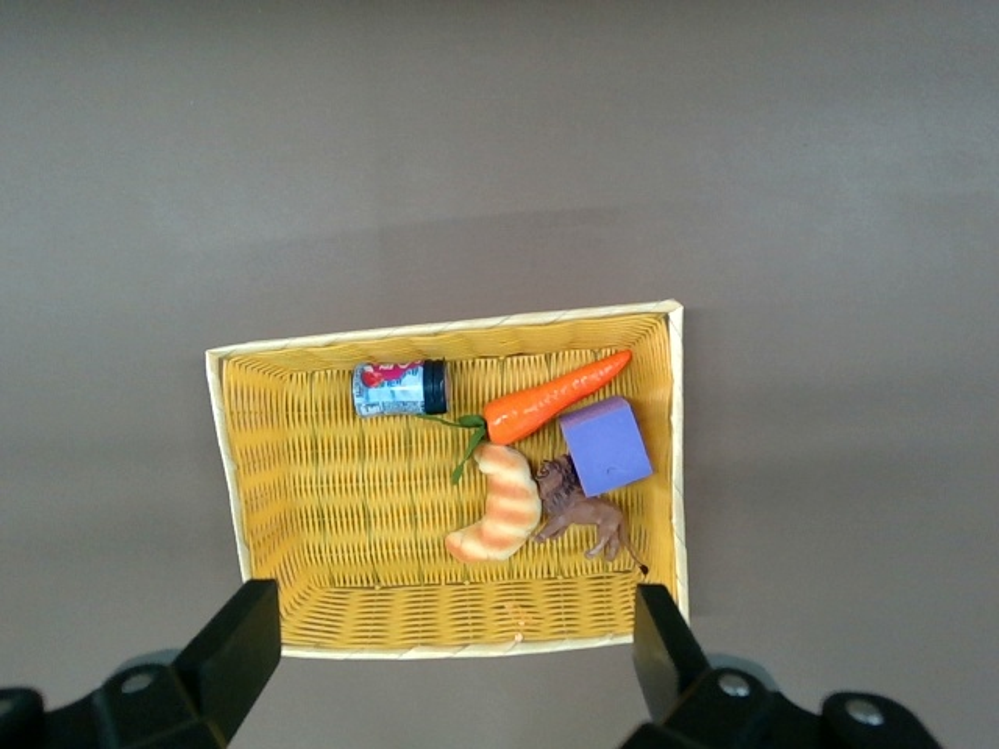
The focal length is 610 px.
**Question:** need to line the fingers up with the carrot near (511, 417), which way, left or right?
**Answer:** Right.

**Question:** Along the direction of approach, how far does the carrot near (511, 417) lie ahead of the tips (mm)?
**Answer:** 356 millimetres.

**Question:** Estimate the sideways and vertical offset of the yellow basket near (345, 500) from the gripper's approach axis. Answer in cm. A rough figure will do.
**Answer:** 13 centimetres to the left, then 10 centimetres down.

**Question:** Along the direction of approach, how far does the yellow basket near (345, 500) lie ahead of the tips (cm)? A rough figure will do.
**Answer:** 40 centimetres.

